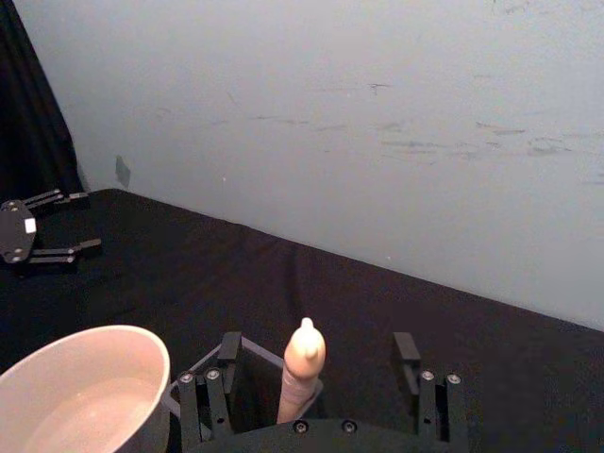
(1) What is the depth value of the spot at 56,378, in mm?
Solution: Close to 292 mm.
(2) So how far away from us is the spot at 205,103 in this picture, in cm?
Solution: 55.5 cm from the camera.
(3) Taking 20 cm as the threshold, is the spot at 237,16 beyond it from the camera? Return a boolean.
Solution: true
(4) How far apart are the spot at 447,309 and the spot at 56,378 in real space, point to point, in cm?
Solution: Estimated: 36.4 cm.
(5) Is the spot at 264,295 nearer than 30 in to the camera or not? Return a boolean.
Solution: true
